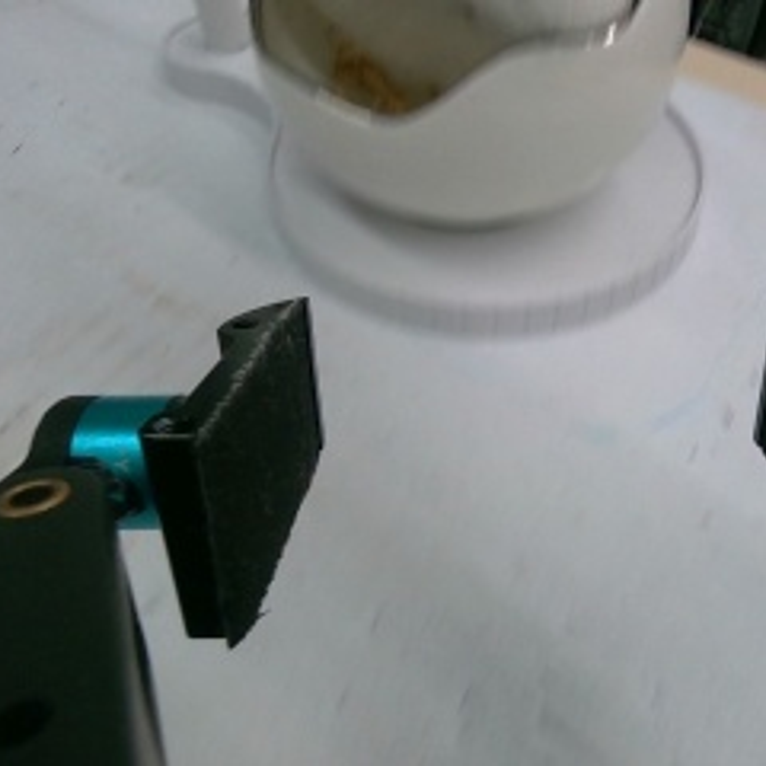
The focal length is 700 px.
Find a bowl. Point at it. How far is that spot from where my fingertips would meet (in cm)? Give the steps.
Where the fingertips would meet: pixel (538, 422), depth ≈ 11.2 cm
Bowl: pixel (467, 119), depth ≈ 18.0 cm
Ahead = object depth − fingertip depth = 18.0 − 11.2 = 6.8 cm
Right of the fingertips ≈ -1.3 cm
Down from the fingertips ≈ -7.5 cm
Distance = √(ahead² + right² + down²) = √(6.8² + (-1.3)² + (-7.5)²) = 10.2 cm
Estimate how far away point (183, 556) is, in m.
0.077
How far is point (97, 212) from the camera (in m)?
0.262
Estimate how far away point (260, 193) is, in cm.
27.0
